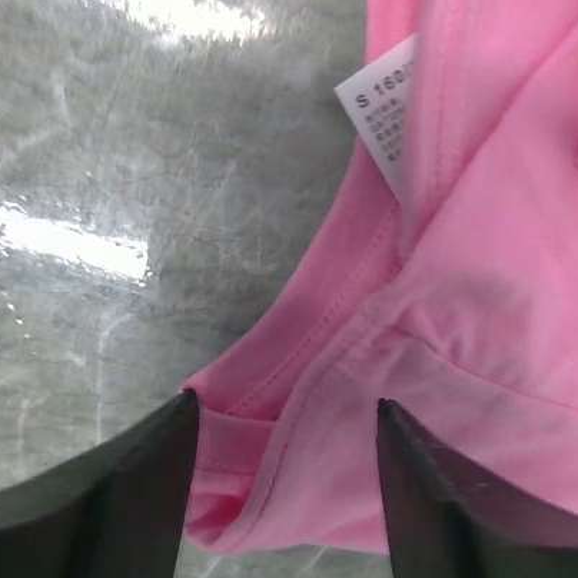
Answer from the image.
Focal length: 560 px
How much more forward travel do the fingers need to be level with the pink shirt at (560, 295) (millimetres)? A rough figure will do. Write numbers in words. Twenty-six millimetres.
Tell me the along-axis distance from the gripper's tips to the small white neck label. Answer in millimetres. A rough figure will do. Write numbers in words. Fifty millimetres.
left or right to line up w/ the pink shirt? Right.
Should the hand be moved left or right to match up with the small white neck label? Right.
